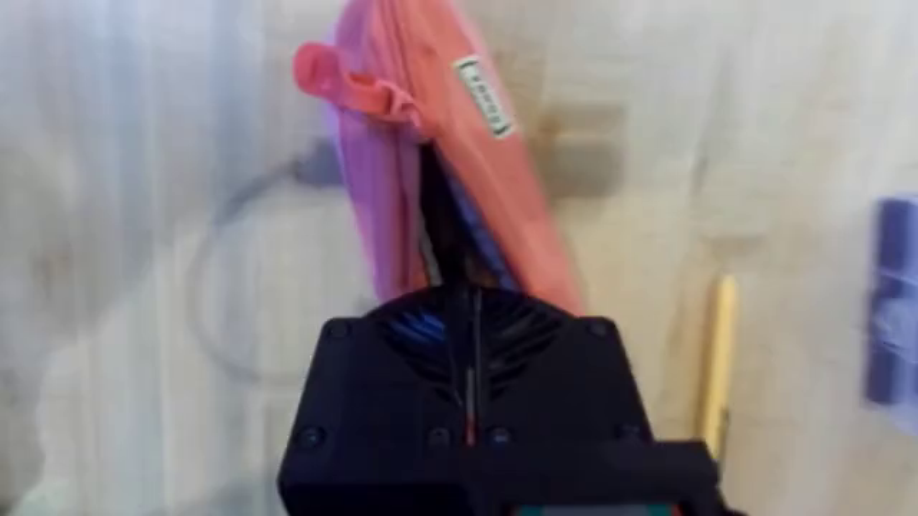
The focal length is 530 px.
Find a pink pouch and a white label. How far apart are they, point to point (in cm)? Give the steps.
Pink pouch: at (403, 76), depth ≈ 19.3 cm
White label: at (469, 70), depth ≈ 21.4 cm
Gap across the image ≈ 2.6 cm
Depth gap = 21.4 − 19.3 = 2.1 cm
Total distance = √(gap across the image² + depth gap²) = √(2.6² + 2.1²) = 3.3 cm
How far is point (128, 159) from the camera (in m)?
0.260
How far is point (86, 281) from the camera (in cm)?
27.4
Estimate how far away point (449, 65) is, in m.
0.202
